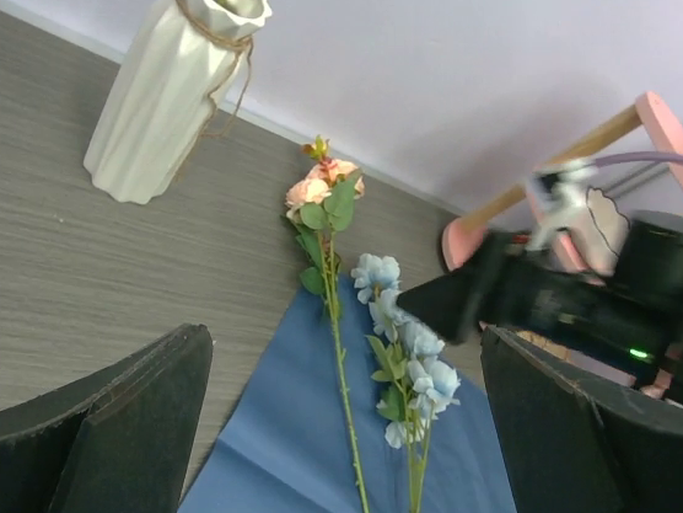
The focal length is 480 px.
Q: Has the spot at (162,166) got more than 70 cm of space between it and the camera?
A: No
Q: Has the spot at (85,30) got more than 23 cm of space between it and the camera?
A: Yes
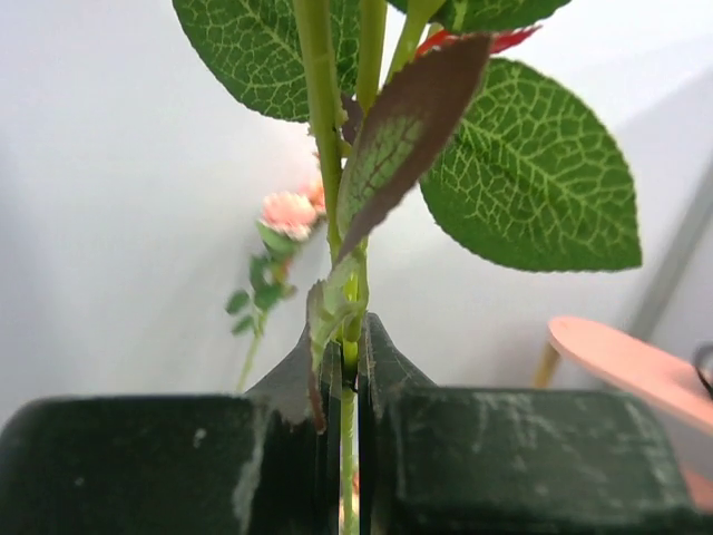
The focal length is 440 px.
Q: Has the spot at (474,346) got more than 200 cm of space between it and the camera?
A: No
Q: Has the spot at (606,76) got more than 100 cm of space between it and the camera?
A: No
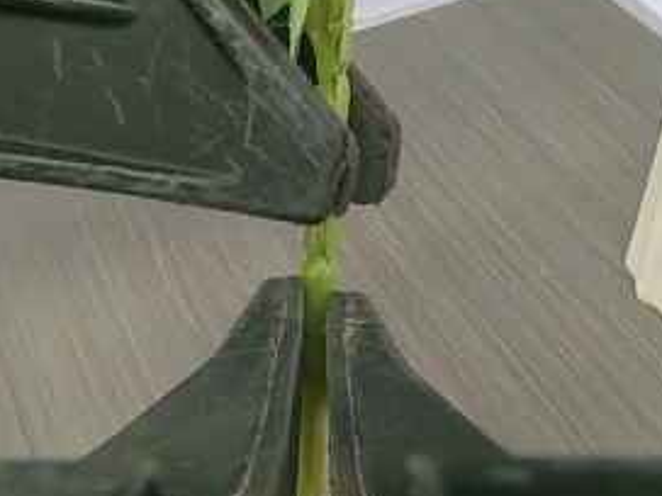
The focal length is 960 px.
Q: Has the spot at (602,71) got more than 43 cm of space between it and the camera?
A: Yes
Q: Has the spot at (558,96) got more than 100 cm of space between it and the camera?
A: No
